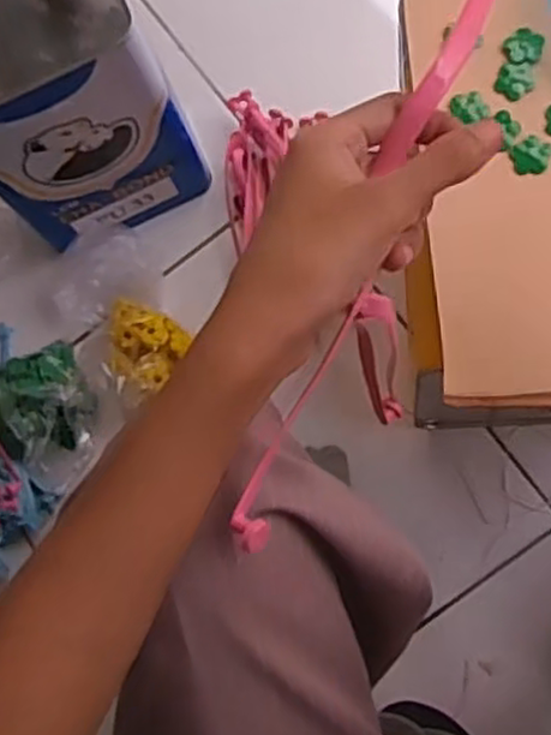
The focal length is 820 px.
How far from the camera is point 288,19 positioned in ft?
3.052

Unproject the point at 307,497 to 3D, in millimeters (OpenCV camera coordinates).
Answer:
(14, 55, 343)

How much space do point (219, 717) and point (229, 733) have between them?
10mm

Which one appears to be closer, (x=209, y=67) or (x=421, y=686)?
(x=421, y=686)

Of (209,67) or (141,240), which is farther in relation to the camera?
(209,67)

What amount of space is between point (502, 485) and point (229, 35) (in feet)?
1.902

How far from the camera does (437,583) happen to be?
68.8cm

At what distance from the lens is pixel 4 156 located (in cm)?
62.9

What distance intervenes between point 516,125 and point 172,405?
1.057ft

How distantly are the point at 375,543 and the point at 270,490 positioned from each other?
66mm

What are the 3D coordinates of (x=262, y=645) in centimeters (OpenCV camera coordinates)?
(-0.6, 11.7, 33.6)

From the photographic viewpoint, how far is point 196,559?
0.321m

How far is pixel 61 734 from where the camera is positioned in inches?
11.47

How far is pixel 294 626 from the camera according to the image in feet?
1.137

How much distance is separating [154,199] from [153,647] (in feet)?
1.688

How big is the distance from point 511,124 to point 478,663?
0.422m

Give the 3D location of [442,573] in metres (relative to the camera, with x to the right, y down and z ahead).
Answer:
(0.143, 0.177, 0.690)

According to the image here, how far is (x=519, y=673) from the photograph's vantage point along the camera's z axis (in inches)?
25.69

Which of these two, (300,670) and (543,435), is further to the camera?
(543,435)

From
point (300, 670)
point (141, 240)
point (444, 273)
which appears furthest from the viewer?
point (141, 240)

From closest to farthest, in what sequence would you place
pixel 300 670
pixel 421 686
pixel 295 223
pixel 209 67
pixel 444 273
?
pixel 295 223 → pixel 300 670 → pixel 444 273 → pixel 421 686 → pixel 209 67

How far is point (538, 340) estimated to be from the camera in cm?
50.6

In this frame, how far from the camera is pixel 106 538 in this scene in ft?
0.927
